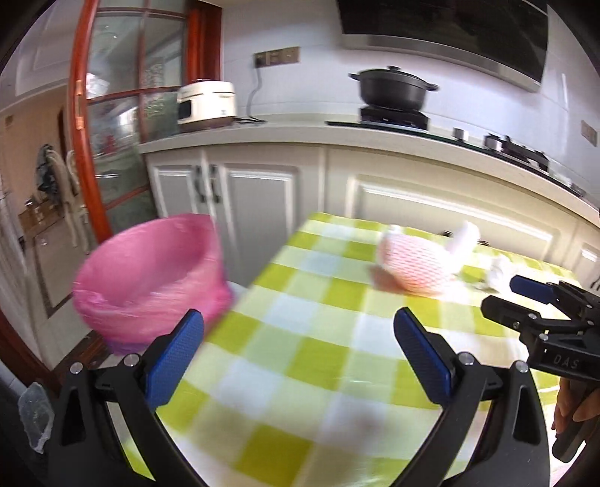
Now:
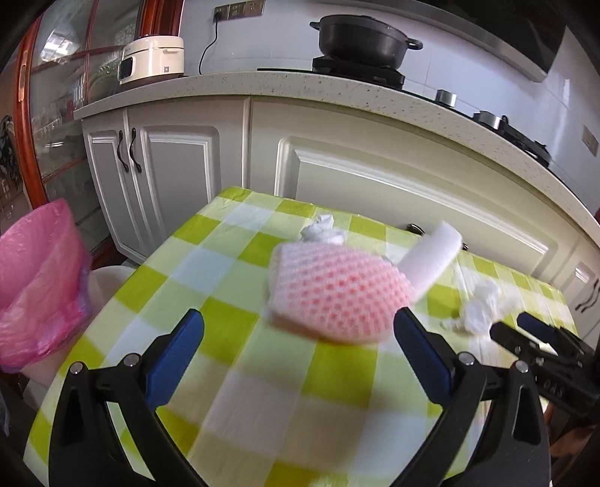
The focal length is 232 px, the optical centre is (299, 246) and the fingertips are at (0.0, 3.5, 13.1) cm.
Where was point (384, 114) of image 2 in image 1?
[420, 155]
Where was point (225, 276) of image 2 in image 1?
[338, 266]
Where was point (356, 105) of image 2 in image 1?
[401, 150]
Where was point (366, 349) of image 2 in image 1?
[433, 299]
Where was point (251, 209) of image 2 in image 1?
[337, 227]
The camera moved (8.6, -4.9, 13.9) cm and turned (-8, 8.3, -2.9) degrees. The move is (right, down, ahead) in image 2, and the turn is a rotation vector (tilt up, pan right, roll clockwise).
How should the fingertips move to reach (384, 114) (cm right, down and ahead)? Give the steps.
Same point in image 1: (420, 155)
Lens distortion: too large to triangulate
Estimated depth ≈ 25.6 cm
Right of the camera ≈ 11.2 cm
Down from the camera ≈ -17.5 cm
Offset = (right, down, depth) − fingertips = (11.2, -17.5, 25.6) − (0.0, 3.5, 13.1) = (11.2, -21.0, 12.5) cm
Between the fingers? no
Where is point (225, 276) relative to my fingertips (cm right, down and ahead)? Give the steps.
Same point in image 1: (338, 266)
Lens distortion: small
Without the rotation = (338, 266) rotated by (8, -8.3, 2.9) degrees = (304, 235)
Shift in x = 304 − 225 = 79 px
Pixels from centre = 304 − 299 = 5 px
Depth = (focal length × move right − pixels from centre × move ahead) ÷ shift = (232 × 8.6 − 5 × 13.9) ÷ 79 = (1995.2 − 69.5) ÷ 79 = 1925.7 ÷ 79 = 24.4 cm
Right of the camera ≈ -8.1 cm
Down from the camera ≈ 3.3 cm
Offset = (right, down, depth) − fingertips = (-8.1, 3.3, 24.4) − (0.0, 3.5, 13.1) = (-8.1, -0.2, 11.3) cm
Between the fingers? no
